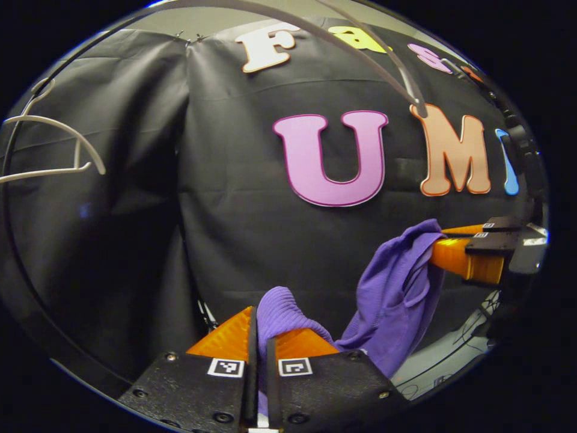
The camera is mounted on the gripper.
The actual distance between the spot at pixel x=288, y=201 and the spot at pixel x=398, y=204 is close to 0.29 m.
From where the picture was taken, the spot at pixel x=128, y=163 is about 0.32 m away.
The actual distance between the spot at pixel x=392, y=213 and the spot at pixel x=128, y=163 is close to 0.67 m.
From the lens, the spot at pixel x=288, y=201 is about 0.51 m away.
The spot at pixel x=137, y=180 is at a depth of 0.36 m.
